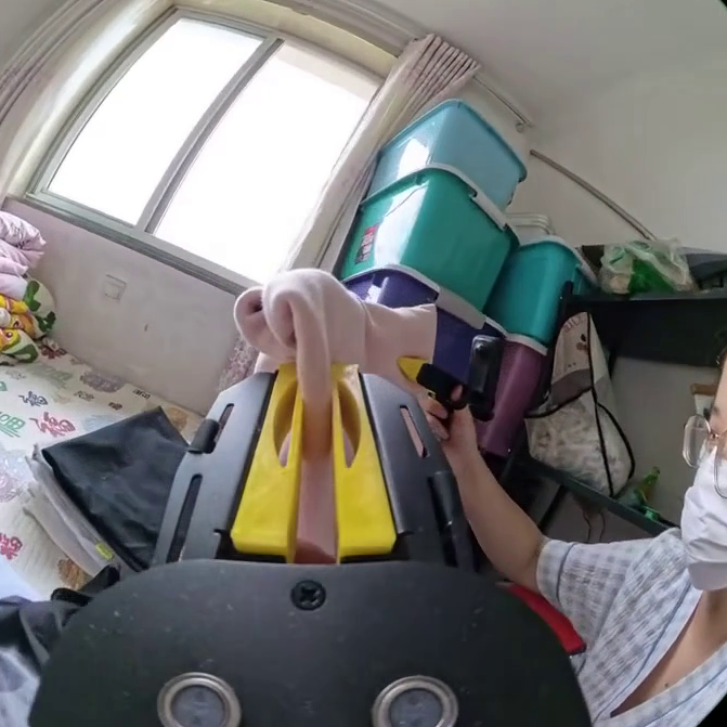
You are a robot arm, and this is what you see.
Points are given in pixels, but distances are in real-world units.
- Kindly provide the distance between the spot at (482, 190) and the spot at (418, 141). Round it. Tell me briefly.
- Estimated: 11 inches.
- How much distance lies between the spot at (138, 263) and the spot at (384, 409), point to point? Round it. Tell me briefly.
- Straight line: 55 inches.
- Say the depth of the spot at (138, 263). Round it. Answer in a sentence.
- The camera is 40 inches from the spot at (138, 263).
- Estimate the distance that separates the spot at (225, 472) and the spot at (232, 277). Round it. Answer in a sentence.
- My estimate is 54 inches.
